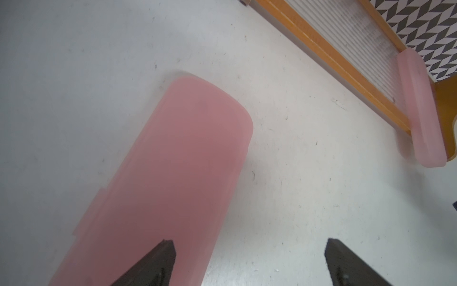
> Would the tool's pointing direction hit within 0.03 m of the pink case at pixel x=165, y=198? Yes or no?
No
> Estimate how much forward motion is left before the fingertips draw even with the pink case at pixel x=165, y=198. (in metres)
Around 0.028 m
